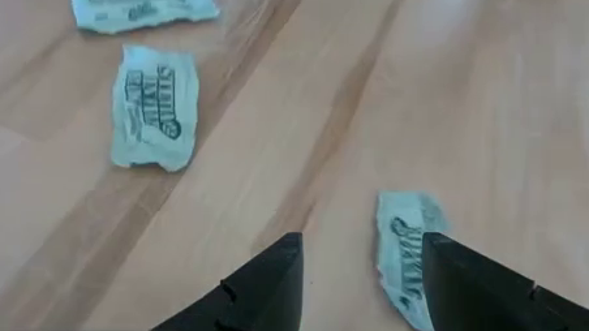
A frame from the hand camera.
[INFO] estimated depth of the surface at (x=567, y=111): 209 mm
[INFO] the surface at (x=262, y=270) depth value: 80 mm
[INFO] range to the surface at (x=296, y=175): 159 mm
[INFO] lens-to-surface at (x=455, y=306) distance: 81 mm
[INFO] depth to the surface at (x=241, y=300): 68 mm
